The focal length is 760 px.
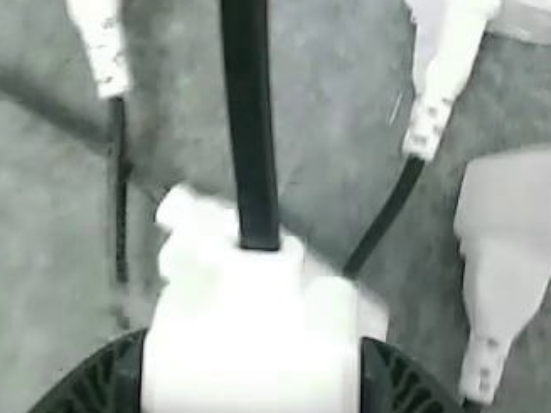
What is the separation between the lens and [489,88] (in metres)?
0.205

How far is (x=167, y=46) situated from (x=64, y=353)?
0.256 ft

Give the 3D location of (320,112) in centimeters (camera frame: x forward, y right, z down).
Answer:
(19.5, 1.2, -2.4)

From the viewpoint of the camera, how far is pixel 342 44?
197 mm

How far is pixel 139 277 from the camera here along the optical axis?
0.605 ft

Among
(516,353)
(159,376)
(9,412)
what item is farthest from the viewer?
(516,353)

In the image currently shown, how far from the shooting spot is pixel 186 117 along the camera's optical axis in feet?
0.619

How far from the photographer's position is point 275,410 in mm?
112

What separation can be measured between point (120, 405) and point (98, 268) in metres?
0.075

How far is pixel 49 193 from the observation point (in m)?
0.182

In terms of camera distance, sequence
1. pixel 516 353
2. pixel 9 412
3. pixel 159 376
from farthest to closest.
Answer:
1. pixel 516 353
2. pixel 9 412
3. pixel 159 376

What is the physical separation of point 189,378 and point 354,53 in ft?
0.366

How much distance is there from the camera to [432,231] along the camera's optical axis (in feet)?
0.658

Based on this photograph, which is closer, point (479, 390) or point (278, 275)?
point (278, 275)

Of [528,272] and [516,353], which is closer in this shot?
[528,272]

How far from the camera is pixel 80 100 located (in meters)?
0.184

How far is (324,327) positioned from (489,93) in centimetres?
11.2

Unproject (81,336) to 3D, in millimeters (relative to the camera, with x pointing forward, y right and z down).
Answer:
(182, -46, 31)

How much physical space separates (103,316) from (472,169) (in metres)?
0.099

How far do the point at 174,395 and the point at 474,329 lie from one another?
102 millimetres

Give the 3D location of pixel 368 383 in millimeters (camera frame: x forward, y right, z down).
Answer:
(117, 14, 28)

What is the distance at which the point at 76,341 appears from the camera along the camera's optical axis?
0.181 metres
